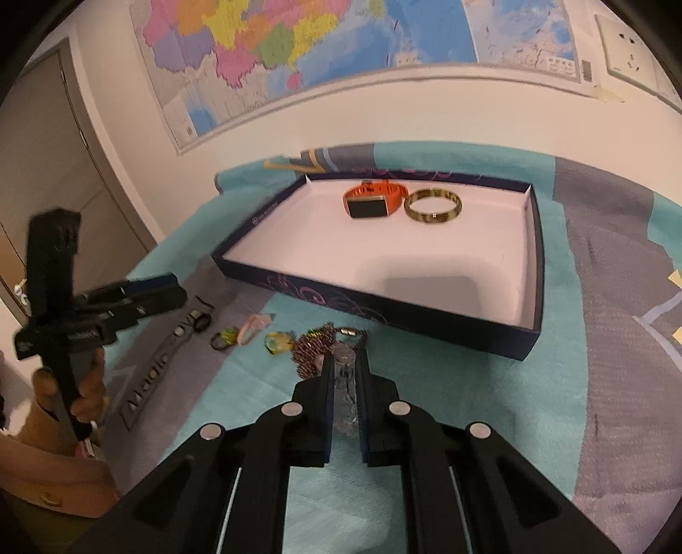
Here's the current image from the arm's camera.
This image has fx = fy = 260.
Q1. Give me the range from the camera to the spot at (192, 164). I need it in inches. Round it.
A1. 24 inches

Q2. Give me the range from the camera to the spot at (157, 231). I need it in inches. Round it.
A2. 46 inches

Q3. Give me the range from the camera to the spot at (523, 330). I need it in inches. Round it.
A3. 4 inches

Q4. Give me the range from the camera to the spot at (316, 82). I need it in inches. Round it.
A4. 12 inches

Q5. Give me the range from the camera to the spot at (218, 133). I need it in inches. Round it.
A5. 19 inches

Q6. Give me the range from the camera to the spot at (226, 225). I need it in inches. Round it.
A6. 15 inches

